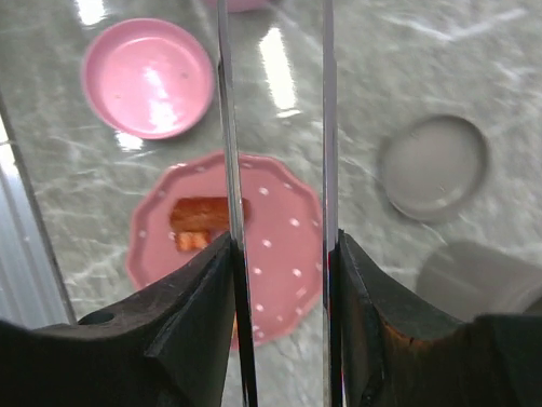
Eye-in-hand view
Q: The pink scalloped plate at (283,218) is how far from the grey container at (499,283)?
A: 8.0 inches.
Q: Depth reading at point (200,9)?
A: 16.2 inches.
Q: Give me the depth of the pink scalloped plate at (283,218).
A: 16.9 inches.
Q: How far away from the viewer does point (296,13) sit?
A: 16.4 inches.
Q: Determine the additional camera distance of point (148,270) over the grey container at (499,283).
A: 3.7 inches.
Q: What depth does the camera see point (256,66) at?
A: 16.6 inches.
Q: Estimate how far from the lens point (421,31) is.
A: 16.7 inches.
